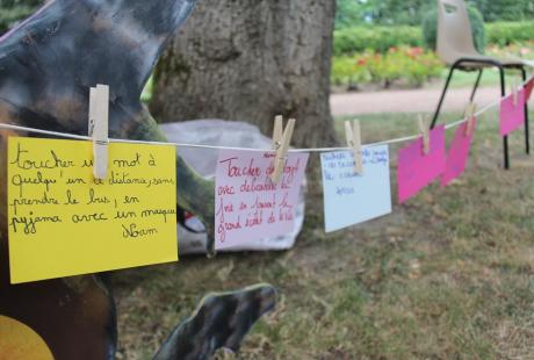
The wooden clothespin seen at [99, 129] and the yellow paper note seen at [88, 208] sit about 6.5 centimetres from each other.
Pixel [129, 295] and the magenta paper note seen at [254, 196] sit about 35.4 centimetres from each other.
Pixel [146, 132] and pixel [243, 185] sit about 10.4 centimetres from each other.
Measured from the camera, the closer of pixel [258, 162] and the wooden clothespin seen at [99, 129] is the wooden clothespin seen at [99, 129].
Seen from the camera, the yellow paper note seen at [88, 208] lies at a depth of 72.1 centimetres.
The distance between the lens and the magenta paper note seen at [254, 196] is 83.3 centimetres.
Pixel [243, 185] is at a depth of 82.3 centimetres.
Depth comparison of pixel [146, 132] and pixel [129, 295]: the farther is pixel [129, 295].
